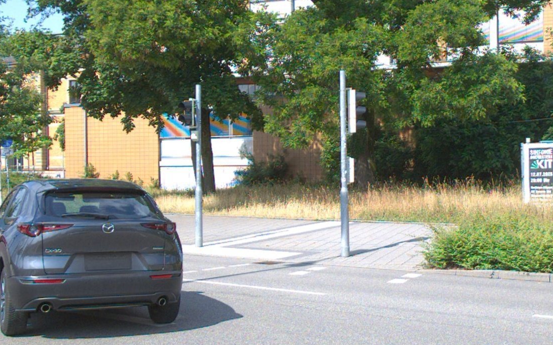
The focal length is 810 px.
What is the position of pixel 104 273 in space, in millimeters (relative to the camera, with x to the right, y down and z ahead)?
(-1596, 896, 7622)

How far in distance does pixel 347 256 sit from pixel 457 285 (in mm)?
4201

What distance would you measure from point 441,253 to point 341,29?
11956 mm

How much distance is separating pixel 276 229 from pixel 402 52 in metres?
7.00

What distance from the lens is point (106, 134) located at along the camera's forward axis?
152ft

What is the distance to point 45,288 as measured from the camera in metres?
7.51

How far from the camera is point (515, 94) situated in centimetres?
2498

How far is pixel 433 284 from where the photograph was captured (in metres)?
11.9

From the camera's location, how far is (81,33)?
29.4 metres

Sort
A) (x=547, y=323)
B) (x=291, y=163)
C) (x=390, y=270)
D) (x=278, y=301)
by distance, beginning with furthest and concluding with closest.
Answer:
1. (x=291, y=163)
2. (x=390, y=270)
3. (x=278, y=301)
4. (x=547, y=323)

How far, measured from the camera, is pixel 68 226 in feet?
24.7

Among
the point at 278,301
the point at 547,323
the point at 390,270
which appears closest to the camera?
the point at 547,323

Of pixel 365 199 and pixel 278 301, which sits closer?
pixel 278 301

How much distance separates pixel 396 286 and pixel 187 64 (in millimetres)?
16512

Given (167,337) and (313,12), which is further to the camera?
(313,12)

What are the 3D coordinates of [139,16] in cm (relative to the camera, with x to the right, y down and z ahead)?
(-393, -428, 2359)

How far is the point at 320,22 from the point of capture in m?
24.4

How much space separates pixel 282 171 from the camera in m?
41.3

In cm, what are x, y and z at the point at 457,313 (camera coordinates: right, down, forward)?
(212, 158, 935)

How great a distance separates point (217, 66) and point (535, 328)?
18724mm

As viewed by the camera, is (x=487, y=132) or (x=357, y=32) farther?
(x=487, y=132)

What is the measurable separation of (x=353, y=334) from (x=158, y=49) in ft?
58.6

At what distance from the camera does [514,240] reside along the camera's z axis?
12.8m
